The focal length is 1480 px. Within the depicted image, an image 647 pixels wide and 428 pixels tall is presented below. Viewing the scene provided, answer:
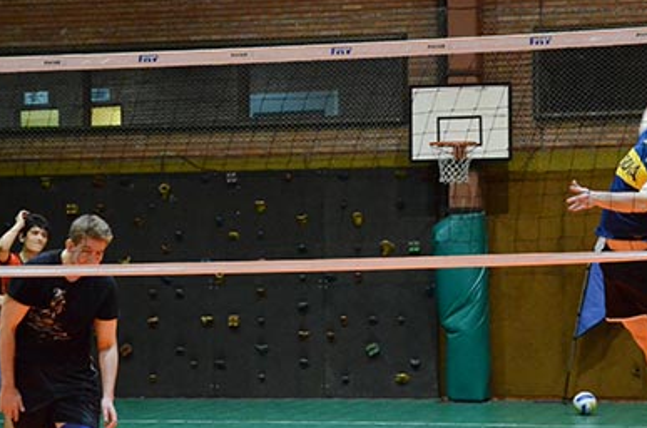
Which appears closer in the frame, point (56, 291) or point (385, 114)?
point (56, 291)

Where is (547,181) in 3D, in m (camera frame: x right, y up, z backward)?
(3.02, 0.44, -19.89)

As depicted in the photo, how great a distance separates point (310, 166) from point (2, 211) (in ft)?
15.1

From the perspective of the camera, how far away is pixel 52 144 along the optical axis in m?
21.4

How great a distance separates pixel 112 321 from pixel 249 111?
12.3 meters

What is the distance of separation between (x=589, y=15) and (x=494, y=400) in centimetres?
539

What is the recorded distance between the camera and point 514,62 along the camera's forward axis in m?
20.0

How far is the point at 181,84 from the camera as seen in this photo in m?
20.7

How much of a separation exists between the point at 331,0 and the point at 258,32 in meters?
1.15

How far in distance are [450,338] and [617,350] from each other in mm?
2238

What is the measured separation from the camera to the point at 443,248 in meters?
19.9

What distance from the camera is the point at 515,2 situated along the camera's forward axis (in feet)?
66.9

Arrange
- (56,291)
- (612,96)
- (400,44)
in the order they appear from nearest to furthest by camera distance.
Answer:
(56,291) → (400,44) → (612,96)

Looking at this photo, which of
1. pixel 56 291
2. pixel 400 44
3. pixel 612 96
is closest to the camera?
pixel 56 291

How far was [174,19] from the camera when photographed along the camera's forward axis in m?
21.4

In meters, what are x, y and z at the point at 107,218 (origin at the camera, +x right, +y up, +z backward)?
(-3.07, -0.06, -21.08)

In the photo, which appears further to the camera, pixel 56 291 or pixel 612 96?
pixel 612 96

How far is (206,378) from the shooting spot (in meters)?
21.0

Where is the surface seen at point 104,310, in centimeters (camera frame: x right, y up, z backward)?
(-126, -55, -852)

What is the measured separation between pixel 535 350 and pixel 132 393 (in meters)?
5.79

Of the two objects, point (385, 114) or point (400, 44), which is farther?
point (385, 114)

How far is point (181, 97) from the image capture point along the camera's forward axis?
2081 centimetres

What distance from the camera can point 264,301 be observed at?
68.2 ft
